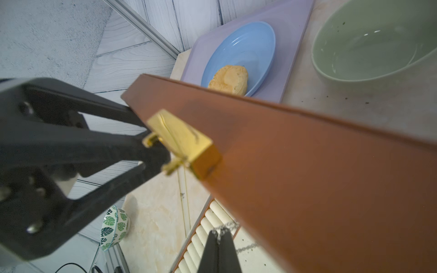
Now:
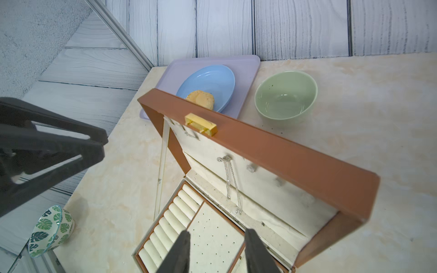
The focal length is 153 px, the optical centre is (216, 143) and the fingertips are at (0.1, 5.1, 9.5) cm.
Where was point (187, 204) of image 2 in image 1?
[221, 221]
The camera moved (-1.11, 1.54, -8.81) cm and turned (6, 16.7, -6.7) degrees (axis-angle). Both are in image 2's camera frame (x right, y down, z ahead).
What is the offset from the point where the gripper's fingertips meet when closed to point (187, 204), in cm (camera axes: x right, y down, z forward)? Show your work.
In image 1: (221, 221)
Lens distortion: small
Corrected for the turn = (221, 221) rotated by (-6, -16.7, 6.7) degrees = (163, 244)
Disparity in y = 244 - 204 = 40 px
Pixels from centre = 244 - 143 = 101 px
Depth = (focal length · move down - pixels from centre · move ahead) / disparity = (153 · 1.54 - 101 · (-8.81)) / 40 = (235.62 - (-889.81)) / 40 = 1125.43 / 40 = 28.1 cm
Right of the camera ≈ -5.2 cm
Down from the camera ≈ 10.4 cm
Offset = (right, down, depth) - fingertips = (-5.2, 10.4, 28.1) - (0.1, 5.1, 9.5) = (-5.3, 5.3, 18.6) cm
Is that point where the fingertips would close? no
